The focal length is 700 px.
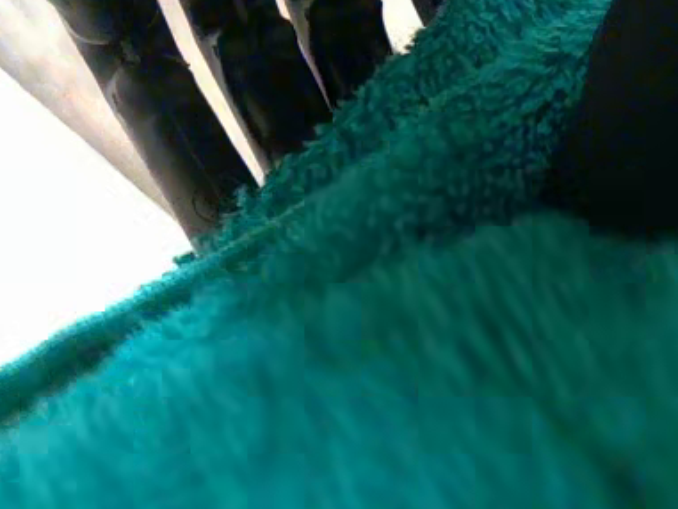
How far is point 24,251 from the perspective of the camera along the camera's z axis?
48.0cm

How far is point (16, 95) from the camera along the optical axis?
0.498 m

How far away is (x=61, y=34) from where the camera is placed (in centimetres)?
50.5

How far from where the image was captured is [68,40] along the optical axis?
50.7cm

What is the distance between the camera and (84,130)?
1.703ft

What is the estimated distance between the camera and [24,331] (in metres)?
0.478

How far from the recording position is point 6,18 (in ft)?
1.639

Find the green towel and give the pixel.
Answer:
(472, 415)
